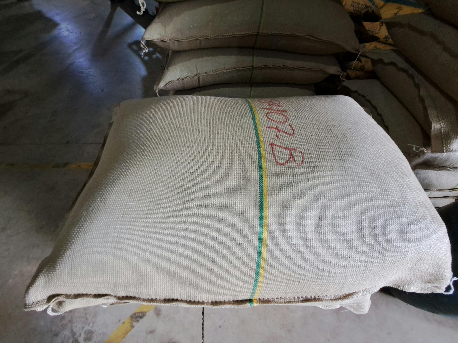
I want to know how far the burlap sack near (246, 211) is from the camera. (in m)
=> The burlap sack near (246, 211) lies at roughly 0.577 m from the camera.
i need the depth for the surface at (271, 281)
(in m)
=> The estimated depth of the surface at (271, 281) from the camera is 0.593 m.
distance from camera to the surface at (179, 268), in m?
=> Along the camera's viewing axis, the surface at (179, 268) is 0.571 m out.
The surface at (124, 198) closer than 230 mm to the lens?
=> No
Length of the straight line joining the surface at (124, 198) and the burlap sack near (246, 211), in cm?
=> distance from the surface at (124, 198) to the burlap sack near (246, 211) is roughly 24.8 cm
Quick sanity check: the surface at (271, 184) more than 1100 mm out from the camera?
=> No
